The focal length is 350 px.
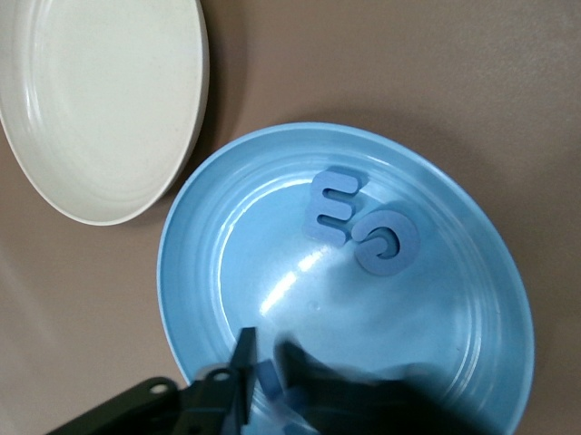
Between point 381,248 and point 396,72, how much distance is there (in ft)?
0.270

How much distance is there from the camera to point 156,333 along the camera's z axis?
0.265 meters

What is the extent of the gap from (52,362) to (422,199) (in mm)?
376

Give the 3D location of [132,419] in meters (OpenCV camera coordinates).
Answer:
(-0.044, 0.055, 0.096)

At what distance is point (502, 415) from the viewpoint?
0.144 meters

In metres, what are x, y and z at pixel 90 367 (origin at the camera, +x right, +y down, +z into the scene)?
(-0.181, 0.133, 0.312)

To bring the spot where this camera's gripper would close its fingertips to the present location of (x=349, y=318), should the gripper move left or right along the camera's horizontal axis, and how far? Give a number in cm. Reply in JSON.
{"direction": "right", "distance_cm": 4.1}

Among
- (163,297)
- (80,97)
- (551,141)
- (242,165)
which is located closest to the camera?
(551,141)

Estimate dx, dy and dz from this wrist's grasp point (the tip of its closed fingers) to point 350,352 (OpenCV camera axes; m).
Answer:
(0.042, 0.013, 0.027)

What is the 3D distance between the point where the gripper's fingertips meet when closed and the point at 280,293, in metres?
0.043

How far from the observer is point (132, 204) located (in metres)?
0.228

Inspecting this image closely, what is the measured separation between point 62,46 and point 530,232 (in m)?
0.313

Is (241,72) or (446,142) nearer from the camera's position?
(446,142)

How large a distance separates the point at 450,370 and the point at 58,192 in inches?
10.86

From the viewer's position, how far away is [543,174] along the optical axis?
0.144m

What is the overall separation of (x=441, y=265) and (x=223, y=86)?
151mm

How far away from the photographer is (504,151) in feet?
0.486

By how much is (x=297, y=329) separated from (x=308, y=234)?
0.059 m

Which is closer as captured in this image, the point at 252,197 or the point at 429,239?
the point at 429,239

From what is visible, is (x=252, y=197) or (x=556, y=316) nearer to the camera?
(x=556, y=316)

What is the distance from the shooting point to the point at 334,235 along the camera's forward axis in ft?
0.572

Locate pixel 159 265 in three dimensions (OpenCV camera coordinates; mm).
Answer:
(-80, 28, 211)

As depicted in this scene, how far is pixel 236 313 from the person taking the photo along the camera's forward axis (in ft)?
0.715

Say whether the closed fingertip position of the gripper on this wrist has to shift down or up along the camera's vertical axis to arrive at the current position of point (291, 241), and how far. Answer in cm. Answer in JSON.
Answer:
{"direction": "up", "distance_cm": 4.7}

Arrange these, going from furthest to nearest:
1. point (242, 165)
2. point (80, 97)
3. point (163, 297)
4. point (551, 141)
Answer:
1. point (80, 97)
2. point (163, 297)
3. point (242, 165)
4. point (551, 141)

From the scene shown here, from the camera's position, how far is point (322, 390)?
4.57 inches

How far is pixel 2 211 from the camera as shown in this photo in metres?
0.331
